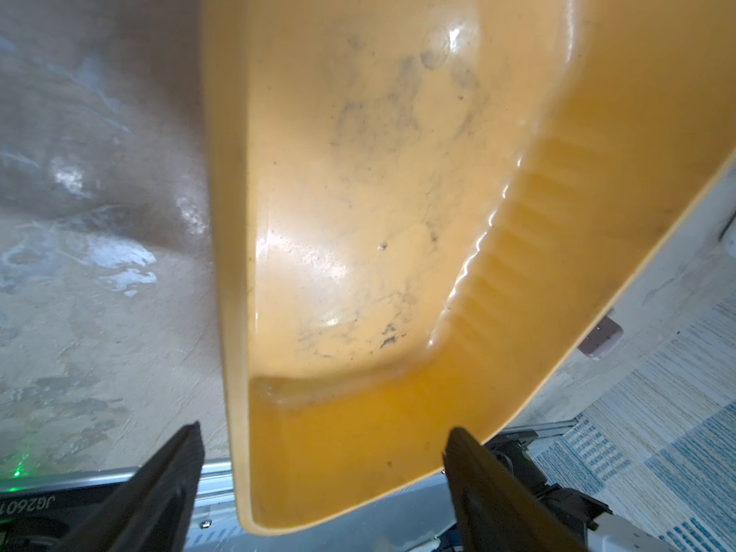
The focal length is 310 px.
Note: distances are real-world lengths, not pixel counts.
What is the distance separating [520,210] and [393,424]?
0.142 meters

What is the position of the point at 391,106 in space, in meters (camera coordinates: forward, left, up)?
(0.116, -0.008, 0.060)

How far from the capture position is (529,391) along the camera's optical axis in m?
0.182

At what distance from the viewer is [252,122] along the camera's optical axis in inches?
3.82

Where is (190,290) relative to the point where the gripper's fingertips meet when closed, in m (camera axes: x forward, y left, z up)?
(0.028, 0.064, 0.043)

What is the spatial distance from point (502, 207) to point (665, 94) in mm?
67

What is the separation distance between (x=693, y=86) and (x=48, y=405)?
0.903 feet

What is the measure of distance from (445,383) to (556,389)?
35.7 cm

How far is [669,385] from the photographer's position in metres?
0.637

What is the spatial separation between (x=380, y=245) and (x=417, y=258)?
0.027m

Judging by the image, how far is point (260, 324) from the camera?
5.83 inches

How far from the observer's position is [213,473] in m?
0.213

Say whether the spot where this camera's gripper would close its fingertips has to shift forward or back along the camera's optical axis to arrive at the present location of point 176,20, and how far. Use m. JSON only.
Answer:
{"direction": "back", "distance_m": 0.019}

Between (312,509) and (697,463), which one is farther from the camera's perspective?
(697,463)

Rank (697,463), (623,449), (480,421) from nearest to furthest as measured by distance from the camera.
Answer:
1. (480,421)
2. (697,463)
3. (623,449)

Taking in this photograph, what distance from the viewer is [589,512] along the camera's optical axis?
17.68 inches

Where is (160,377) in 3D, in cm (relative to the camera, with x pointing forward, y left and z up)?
(14.4, 10.4, -4.8)

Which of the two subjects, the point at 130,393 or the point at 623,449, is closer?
the point at 130,393

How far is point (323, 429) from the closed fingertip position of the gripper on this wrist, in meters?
0.105

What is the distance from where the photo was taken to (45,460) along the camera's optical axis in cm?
14.0

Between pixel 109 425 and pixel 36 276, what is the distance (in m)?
0.091

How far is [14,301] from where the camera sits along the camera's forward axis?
0.312 feet

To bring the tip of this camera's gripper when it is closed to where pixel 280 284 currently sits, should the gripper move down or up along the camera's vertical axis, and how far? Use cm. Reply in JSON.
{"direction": "up", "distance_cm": 4.5}

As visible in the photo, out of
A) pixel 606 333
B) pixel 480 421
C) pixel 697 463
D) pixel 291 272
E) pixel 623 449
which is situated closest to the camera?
pixel 291 272

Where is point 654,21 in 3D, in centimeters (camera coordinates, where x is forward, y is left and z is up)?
(11.4, -9.4, 8.0)

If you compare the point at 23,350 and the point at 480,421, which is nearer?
the point at 23,350

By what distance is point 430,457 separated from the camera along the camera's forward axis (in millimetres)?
196
